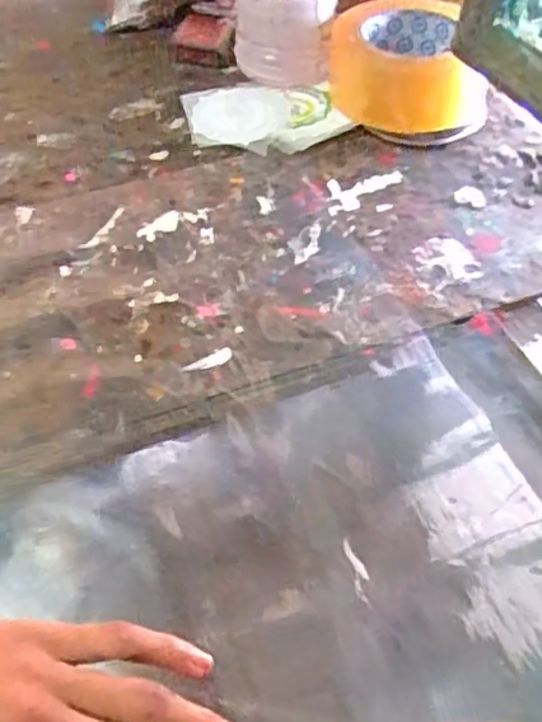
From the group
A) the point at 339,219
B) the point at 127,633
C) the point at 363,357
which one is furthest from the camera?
the point at 339,219

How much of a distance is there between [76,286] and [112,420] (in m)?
0.105

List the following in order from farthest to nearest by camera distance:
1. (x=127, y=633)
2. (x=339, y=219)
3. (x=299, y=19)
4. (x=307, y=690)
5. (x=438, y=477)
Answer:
(x=299, y=19), (x=339, y=219), (x=438, y=477), (x=307, y=690), (x=127, y=633)

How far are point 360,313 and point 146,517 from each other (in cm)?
18.1

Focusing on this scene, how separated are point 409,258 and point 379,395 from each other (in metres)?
0.117

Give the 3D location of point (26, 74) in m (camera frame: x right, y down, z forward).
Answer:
(-0.210, -0.246, 0.630)

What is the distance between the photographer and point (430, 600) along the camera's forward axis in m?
0.365

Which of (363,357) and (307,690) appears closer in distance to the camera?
(307,690)

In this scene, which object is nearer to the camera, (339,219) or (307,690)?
(307,690)

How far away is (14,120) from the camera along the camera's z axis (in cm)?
58.8

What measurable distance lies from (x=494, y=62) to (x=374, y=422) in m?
0.249

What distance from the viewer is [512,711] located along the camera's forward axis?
1.106ft

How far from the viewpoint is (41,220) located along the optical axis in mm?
511

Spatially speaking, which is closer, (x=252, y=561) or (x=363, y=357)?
(x=252, y=561)

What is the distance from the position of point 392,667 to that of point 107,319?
250mm

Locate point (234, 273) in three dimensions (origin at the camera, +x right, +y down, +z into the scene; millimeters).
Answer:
(-24, -57, 487)

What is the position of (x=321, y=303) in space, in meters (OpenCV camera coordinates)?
(0.031, -0.037, 0.476)

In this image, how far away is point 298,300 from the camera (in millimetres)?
477

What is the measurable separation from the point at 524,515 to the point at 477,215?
0.739 ft

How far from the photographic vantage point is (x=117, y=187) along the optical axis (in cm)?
53.9

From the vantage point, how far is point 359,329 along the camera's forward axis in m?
0.462

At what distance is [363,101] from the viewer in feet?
1.971

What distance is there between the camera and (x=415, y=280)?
0.493m
